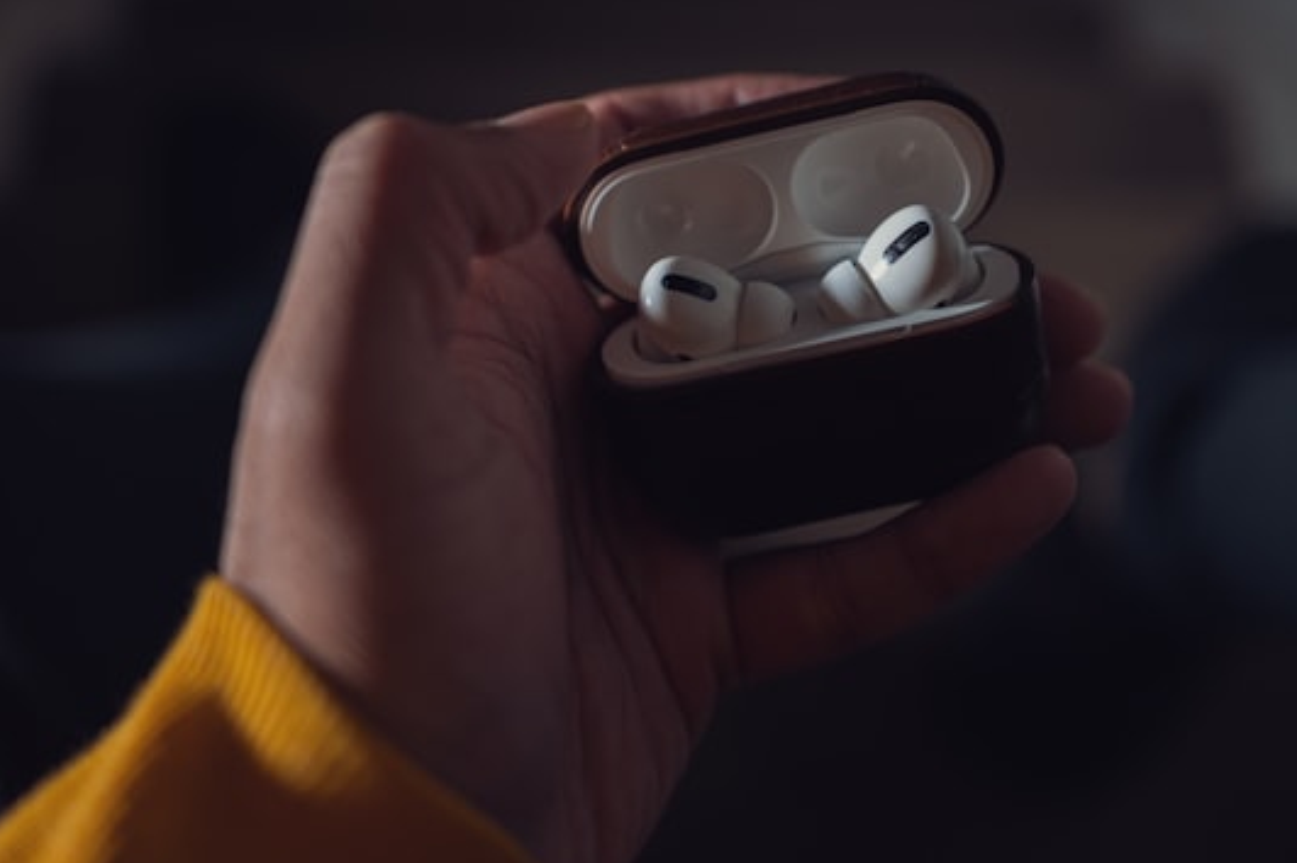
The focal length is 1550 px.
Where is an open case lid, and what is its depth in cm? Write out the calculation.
Pixel: (783, 181)
Endpoints: (564, 230), (998, 132)
Apparent size = sqrt((998 - 564)**2 + (230 - 132)**2) = 445 px
Actual size ~ 6.5 cm
Depth = focal length * actual size / apparent size = 1550 * 6.5 / 445 = 22.6 cm
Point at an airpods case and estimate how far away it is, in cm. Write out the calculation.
Pixel: (822, 371)
Endpoints: (788, 98), (837, 532)
Apparent size = sqrt((837 - 788)**2 + (532 - 98)**2) = 437 px
Actual size ~ 6.0 cm
Depth = focal length * actual size / apparent size = 1550 * 6.0 / 437 = 21.3 cm
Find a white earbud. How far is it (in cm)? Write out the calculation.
Pixel: (705, 310)
Endpoints: (637, 308), (795, 313)
Apparent size = sqrt((795 - 637)**2 + (313 - 308)**2) = 158 px
Actual size ~ 2.2 cm
Depth = focal length * actual size / apparent size = 1550 * 2.2 / 158 = 21.6 cm
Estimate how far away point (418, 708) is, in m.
0.17
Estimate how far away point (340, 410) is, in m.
0.17
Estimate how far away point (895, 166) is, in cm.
22.7
